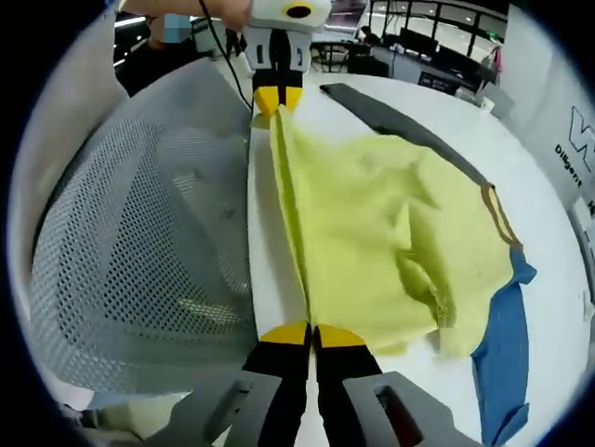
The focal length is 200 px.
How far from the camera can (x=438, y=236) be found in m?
0.184

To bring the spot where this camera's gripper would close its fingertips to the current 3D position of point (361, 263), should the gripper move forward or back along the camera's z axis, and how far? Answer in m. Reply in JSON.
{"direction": "forward", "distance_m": 0.051}

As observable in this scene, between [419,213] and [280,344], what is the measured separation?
196 millimetres

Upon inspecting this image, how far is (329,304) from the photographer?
0.159m

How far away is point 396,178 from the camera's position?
0.762ft

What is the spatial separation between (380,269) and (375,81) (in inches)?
24.44

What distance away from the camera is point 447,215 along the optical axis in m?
0.204

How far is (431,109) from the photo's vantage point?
1.290 feet

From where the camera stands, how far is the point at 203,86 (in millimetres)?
207

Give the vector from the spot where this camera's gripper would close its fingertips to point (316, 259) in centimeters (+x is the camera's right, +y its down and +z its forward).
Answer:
(-0.4, -3.1, 5.3)

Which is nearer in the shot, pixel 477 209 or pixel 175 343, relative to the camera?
pixel 175 343

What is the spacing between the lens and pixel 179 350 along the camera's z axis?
0.090 m

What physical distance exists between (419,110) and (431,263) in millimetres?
433

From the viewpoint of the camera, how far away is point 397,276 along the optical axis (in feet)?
0.564

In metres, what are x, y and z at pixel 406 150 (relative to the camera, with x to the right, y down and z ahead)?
(0.158, -0.133, 0.270)

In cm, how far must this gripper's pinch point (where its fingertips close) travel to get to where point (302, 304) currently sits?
3.7

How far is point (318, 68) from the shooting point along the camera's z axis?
279.7 centimetres

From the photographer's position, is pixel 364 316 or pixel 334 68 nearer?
pixel 364 316

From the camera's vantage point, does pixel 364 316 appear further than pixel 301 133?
No

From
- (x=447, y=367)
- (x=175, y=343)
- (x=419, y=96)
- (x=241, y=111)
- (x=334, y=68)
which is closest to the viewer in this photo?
(x=175, y=343)

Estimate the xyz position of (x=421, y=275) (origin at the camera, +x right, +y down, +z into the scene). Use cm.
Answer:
(10.8, 4.1, 16.4)

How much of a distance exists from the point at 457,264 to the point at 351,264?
12.7 centimetres

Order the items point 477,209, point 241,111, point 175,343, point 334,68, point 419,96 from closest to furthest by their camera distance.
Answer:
point 175,343
point 477,209
point 241,111
point 419,96
point 334,68

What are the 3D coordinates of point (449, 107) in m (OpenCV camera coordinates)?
(0.481, -0.427, 0.439)

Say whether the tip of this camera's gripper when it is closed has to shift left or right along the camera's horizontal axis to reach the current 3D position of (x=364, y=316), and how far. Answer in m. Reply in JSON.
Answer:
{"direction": "right", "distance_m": 0.036}

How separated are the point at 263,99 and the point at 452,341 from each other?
1.013 feet

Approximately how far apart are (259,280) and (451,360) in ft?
0.680
